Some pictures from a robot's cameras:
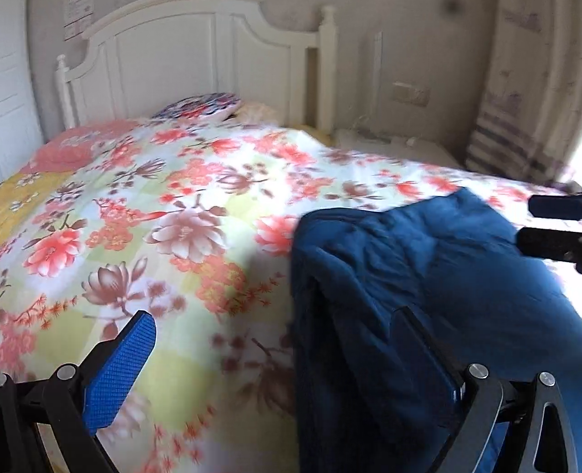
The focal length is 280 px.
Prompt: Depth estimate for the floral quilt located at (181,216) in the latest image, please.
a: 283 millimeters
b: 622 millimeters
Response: a

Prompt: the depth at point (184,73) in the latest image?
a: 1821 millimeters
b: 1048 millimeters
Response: b

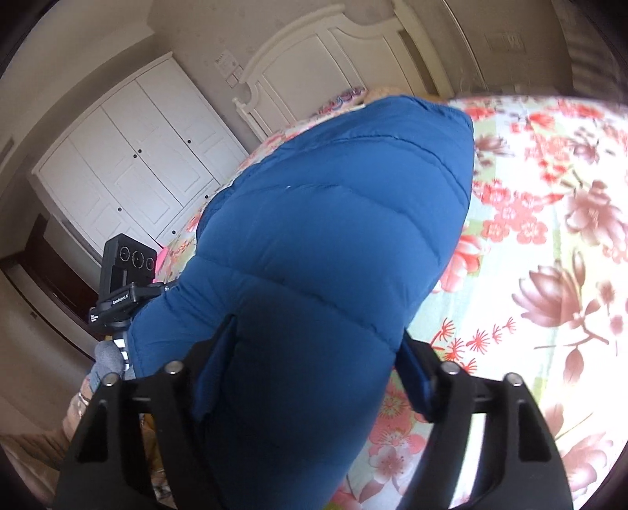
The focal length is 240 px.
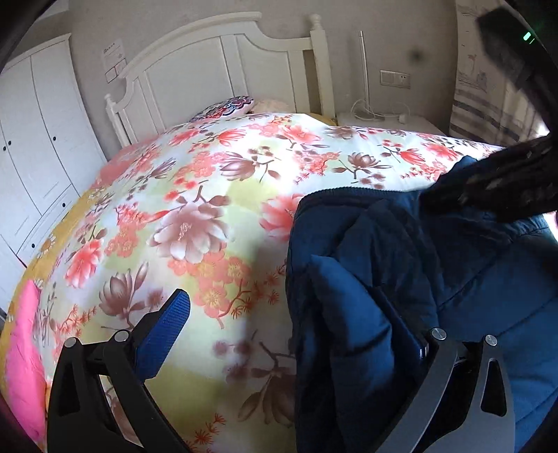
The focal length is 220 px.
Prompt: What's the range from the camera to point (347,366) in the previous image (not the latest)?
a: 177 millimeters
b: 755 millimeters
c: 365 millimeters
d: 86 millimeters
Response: d

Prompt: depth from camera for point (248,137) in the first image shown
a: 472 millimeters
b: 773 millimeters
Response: a

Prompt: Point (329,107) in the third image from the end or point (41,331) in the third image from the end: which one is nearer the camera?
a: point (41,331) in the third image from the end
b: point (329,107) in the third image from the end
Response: a

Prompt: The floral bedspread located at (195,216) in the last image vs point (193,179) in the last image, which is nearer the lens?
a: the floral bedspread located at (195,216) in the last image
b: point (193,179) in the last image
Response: a

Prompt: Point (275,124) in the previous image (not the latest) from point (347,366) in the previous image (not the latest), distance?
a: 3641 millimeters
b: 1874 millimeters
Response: b

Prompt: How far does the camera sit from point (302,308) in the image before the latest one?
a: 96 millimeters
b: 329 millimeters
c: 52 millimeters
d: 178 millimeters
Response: a

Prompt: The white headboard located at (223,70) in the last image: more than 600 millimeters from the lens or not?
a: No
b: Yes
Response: b

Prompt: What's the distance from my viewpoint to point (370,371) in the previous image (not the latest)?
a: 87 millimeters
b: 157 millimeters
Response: a

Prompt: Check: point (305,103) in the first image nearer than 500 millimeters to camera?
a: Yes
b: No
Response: b

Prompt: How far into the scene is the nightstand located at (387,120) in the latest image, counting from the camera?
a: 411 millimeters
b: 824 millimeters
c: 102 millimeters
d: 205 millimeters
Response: b

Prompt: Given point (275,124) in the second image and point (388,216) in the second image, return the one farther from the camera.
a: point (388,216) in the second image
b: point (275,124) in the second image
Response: b

